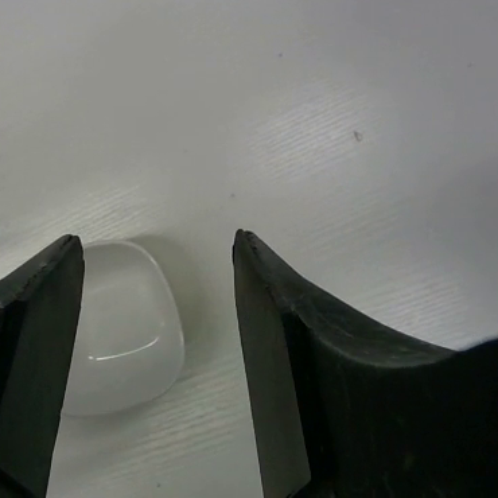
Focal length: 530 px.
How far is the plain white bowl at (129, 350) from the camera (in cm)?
37.0
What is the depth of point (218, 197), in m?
0.366
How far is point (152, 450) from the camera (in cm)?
36.2
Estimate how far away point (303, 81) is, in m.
0.362
